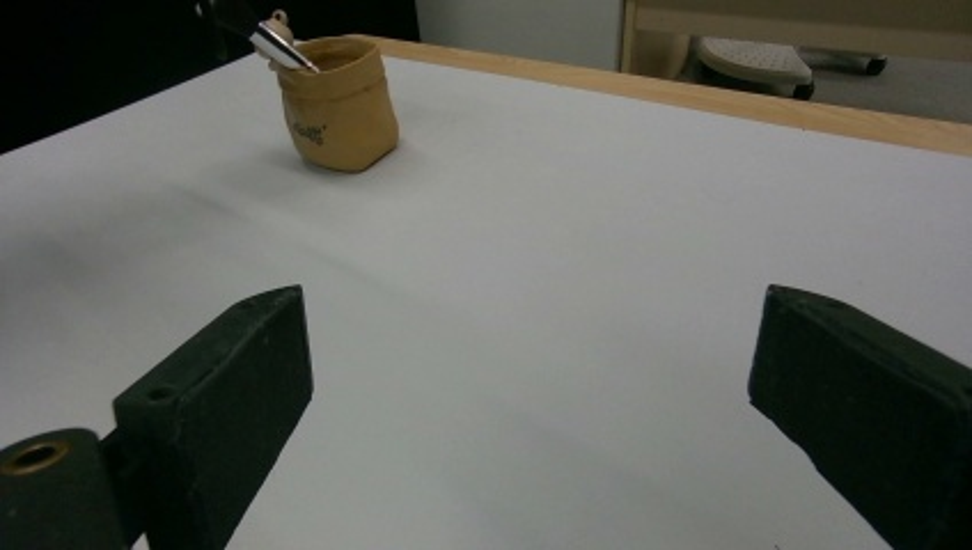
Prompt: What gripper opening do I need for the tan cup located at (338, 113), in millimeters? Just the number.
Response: 78

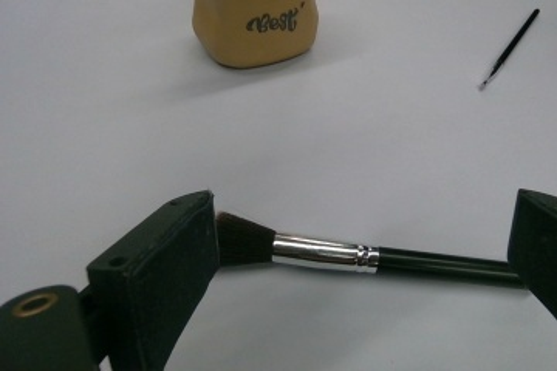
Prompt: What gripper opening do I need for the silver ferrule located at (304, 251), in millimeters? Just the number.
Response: 11

